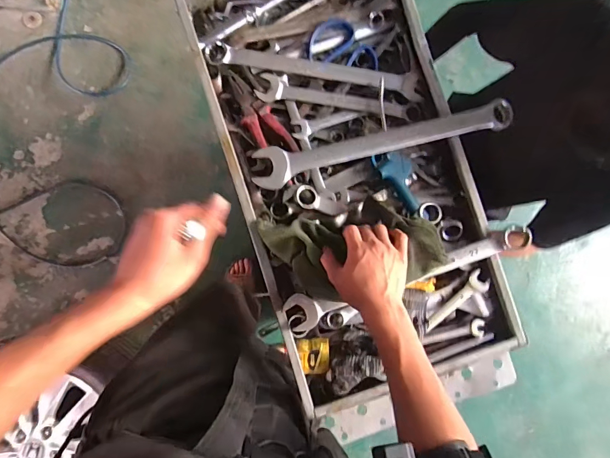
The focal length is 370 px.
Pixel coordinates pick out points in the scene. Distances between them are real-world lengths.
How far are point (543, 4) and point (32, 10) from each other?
1487 millimetres

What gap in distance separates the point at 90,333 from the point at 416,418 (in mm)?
305

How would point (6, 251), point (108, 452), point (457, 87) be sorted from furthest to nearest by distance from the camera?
point (457, 87) > point (6, 251) > point (108, 452)

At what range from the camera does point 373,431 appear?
1.850ft

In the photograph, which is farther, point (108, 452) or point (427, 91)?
point (427, 91)

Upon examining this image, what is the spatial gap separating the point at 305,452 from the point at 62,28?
1.521 m

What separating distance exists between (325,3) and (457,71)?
96.2 cm

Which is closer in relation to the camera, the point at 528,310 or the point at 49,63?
the point at 49,63

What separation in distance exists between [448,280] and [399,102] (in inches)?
11.56

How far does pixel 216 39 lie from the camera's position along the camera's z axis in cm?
56.3

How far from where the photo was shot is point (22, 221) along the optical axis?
1222 mm

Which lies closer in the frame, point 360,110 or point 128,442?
point 128,442

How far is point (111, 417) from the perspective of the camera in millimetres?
334

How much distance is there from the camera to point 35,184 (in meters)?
1.246

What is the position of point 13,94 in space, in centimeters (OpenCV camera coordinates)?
(-96.4, -44.4, 125.1)

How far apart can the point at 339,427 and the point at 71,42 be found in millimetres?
1428

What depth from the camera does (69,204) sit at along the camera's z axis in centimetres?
125.9

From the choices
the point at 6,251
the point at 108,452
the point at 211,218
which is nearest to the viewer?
the point at 108,452

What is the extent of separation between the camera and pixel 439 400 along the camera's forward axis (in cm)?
36.0

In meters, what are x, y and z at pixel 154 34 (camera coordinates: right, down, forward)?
(-0.518, -0.666, 1.308)

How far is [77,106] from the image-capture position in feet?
4.131

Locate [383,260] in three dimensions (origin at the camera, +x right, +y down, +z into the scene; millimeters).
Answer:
(96, 39, 453)

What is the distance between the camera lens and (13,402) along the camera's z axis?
27.9 cm
